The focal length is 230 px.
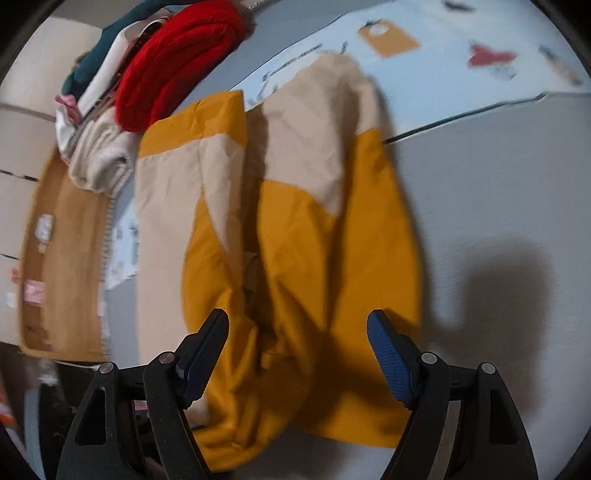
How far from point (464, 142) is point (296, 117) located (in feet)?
0.50

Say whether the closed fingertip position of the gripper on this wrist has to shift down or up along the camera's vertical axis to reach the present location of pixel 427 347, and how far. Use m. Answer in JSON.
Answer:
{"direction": "down", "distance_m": 0.031}

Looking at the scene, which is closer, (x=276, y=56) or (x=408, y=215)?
(x=408, y=215)

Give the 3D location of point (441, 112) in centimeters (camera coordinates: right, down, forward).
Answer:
(13.5, -12.8, 14.9)

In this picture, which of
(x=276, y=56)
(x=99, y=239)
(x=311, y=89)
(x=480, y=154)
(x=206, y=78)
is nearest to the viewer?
(x=480, y=154)

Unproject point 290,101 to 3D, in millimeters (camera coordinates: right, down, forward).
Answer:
(-6, -147, 190)

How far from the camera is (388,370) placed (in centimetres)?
7.5

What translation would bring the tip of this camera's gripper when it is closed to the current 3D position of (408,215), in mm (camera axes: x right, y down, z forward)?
(84, -64, 27)

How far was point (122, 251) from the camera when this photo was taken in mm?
679

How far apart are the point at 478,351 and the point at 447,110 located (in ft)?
0.67

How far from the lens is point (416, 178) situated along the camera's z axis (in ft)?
0.52

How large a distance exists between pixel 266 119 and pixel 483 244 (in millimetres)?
223

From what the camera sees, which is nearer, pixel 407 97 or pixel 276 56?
pixel 407 97

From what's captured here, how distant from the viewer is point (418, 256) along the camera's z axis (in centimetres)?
14.7

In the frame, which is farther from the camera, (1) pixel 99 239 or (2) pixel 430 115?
(1) pixel 99 239

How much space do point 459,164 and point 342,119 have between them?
4.12 inches

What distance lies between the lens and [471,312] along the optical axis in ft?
0.39

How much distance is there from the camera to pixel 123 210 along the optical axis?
31.27 inches

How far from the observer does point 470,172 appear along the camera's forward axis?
5.24 inches

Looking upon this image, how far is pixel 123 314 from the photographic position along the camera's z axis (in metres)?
0.60

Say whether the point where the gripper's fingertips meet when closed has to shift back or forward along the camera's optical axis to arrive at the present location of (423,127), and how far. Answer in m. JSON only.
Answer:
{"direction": "forward", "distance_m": 0.029}

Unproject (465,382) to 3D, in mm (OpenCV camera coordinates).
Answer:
(60, 47, 54)

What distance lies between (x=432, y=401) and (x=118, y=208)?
1.32 meters

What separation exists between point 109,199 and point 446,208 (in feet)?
5.14

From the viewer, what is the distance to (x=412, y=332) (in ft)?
0.41

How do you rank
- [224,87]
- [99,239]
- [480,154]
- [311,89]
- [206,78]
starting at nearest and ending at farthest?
[480,154]
[311,89]
[224,87]
[206,78]
[99,239]

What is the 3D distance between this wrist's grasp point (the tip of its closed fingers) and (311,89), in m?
0.20
